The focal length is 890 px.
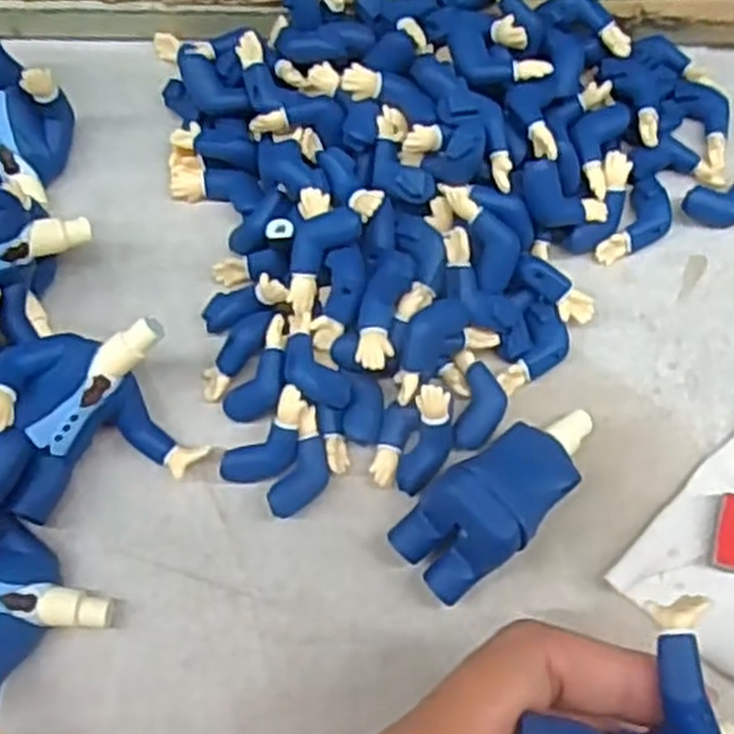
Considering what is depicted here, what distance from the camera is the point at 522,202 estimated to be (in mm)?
229

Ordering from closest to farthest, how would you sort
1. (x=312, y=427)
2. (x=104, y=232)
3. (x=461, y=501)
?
1. (x=461, y=501)
2. (x=312, y=427)
3. (x=104, y=232)

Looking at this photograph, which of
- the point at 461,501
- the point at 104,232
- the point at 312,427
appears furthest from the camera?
the point at 104,232

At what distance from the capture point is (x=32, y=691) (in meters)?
0.21

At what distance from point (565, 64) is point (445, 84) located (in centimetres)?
3.5

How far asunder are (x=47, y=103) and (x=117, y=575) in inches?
5.00

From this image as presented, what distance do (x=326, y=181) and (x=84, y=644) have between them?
0.13 m

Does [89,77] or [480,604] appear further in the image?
[89,77]

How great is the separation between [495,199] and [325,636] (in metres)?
0.12

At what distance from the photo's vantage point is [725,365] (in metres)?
0.23

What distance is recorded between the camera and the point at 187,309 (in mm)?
244

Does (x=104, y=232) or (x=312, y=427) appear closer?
(x=312, y=427)

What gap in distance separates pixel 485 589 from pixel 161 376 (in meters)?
0.10

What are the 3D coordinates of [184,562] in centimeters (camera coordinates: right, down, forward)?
(-4.5, 4.8, 22.1)

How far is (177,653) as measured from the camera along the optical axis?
21.5cm

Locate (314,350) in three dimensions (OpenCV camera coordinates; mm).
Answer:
(-13, -4, 227)

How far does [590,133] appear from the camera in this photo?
0.24m

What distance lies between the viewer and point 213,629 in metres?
0.21

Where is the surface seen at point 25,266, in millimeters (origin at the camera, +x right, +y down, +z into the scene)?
(-85, -25, 223)

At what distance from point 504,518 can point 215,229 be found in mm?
114

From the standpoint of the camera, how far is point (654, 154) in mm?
245

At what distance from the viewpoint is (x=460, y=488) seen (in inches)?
8.07

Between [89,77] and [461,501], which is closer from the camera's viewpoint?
[461,501]
